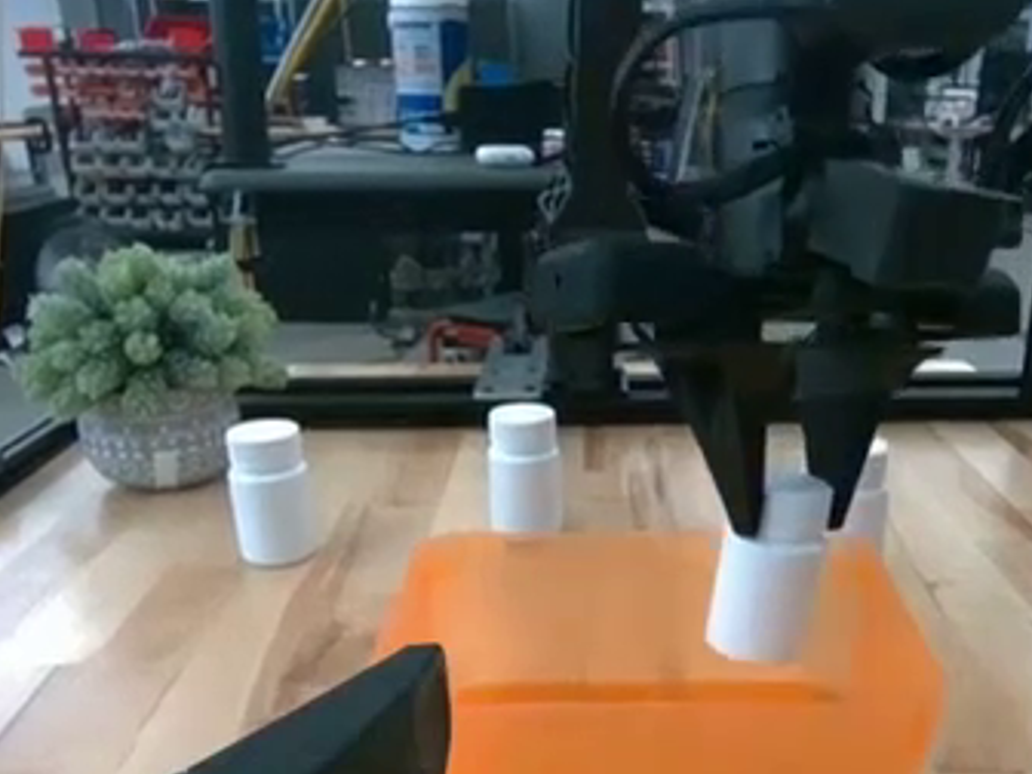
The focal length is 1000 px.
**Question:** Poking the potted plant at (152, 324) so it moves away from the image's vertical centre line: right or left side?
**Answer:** right

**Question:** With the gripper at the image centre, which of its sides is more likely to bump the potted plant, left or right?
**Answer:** left

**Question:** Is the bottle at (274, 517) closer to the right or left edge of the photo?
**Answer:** left

